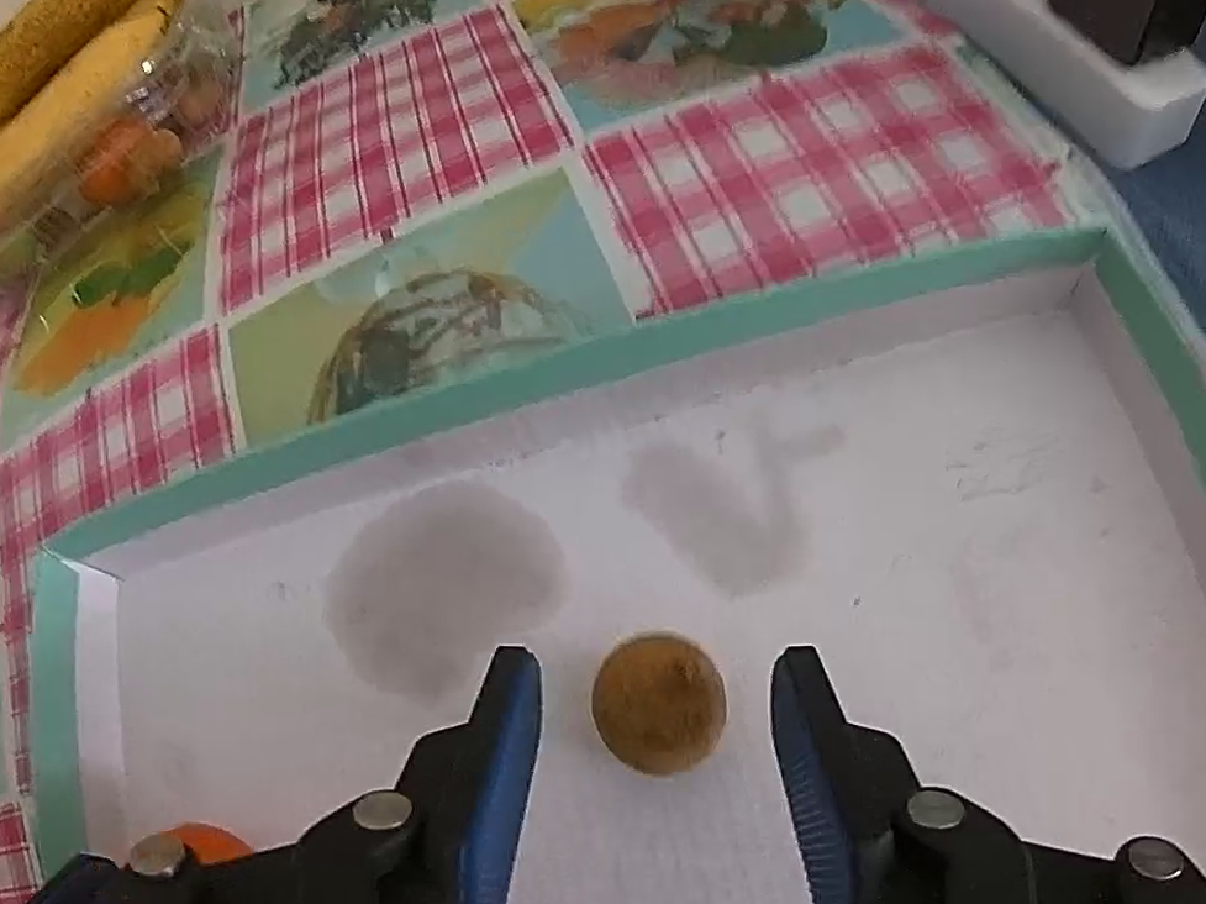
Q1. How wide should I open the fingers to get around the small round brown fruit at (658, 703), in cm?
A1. 2.6 centimeters

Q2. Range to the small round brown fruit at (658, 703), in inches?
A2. 5.3 inches

